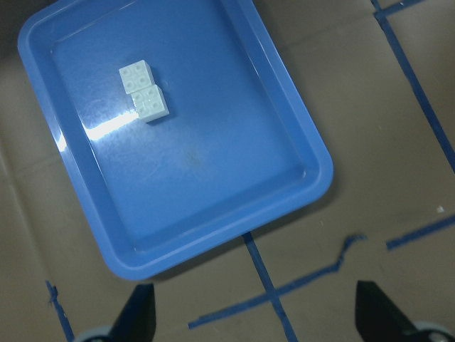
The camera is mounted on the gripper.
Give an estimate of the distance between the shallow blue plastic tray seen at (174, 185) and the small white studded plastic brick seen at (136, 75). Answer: ~13.4 cm
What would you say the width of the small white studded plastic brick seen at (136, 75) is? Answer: ~3.5 cm
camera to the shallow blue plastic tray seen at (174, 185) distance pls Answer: ~38.6 cm
